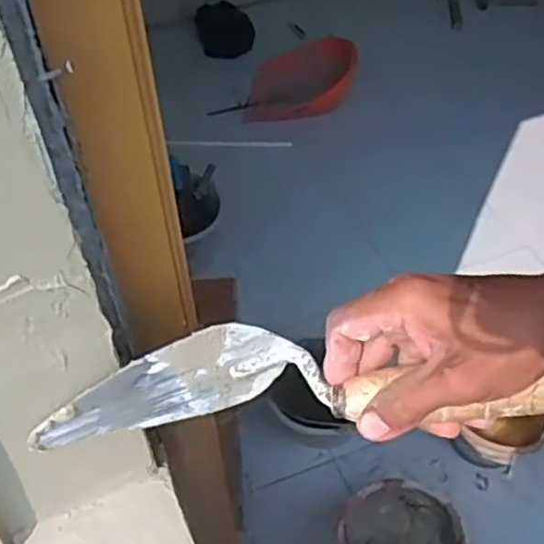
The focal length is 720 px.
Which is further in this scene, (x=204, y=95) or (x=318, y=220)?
(x=204, y=95)

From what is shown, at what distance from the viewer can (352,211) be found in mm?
2411

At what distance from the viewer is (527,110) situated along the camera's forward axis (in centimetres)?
257.1

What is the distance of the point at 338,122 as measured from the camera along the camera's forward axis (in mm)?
2564

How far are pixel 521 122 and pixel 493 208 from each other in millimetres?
446

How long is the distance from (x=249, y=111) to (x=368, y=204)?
1.869ft

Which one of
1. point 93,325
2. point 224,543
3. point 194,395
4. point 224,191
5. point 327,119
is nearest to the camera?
point 93,325

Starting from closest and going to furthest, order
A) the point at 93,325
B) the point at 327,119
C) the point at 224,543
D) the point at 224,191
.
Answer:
the point at 93,325 < the point at 224,543 < the point at 224,191 < the point at 327,119

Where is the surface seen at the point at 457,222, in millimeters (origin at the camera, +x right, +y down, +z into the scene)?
(621, -165, 2427)

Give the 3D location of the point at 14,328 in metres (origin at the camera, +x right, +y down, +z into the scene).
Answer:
(-0.128, 0.028, 0.355)

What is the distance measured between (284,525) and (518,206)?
1223 mm

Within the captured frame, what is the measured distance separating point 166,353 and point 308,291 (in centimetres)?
177.3

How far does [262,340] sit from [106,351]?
0.293 ft

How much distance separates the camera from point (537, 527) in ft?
4.932

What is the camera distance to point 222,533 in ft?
4.822

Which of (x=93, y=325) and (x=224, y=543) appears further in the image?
(x=224, y=543)

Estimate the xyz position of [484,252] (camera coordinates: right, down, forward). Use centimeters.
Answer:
(61.1, -5.7, 208.5)

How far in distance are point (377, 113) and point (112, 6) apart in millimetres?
2363

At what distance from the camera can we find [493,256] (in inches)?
81.49

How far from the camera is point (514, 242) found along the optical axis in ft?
6.899

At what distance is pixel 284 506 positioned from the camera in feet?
4.998

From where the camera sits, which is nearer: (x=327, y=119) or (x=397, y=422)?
(x=397, y=422)

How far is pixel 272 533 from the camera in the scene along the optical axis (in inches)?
58.86
